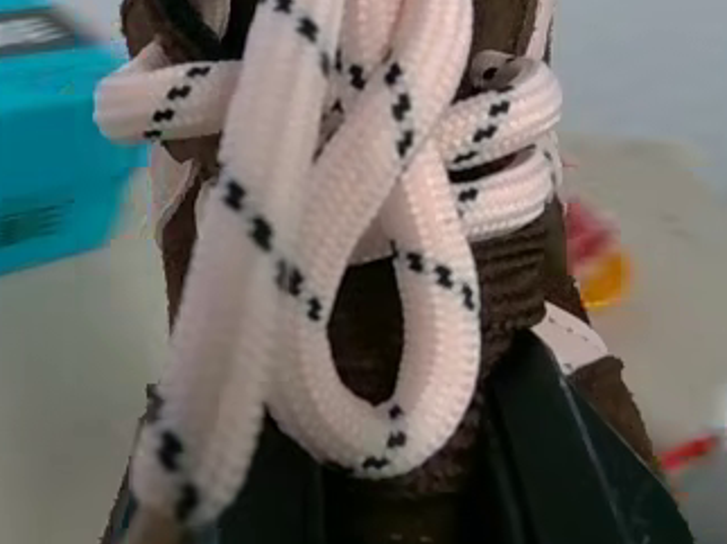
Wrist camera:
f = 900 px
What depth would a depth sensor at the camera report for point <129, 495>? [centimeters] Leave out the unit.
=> 6.0
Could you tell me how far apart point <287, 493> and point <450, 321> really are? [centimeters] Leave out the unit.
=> 1.7
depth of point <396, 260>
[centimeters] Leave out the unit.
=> 6.8
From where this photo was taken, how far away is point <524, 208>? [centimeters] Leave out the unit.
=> 7.5
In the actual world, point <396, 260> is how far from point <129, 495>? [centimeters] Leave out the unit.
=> 2.6
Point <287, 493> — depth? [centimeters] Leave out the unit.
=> 5.9
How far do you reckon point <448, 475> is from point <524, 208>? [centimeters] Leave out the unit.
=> 2.3
